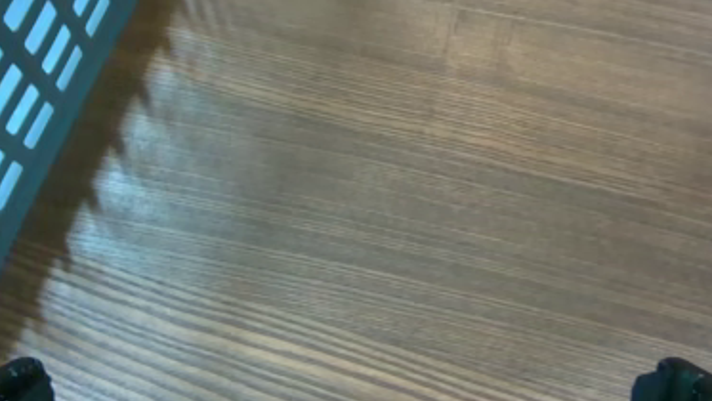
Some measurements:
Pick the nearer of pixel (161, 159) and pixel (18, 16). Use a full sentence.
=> Looking at pixel (161, 159) and pixel (18, 16), the camera sits closer to pixel (18, 16).
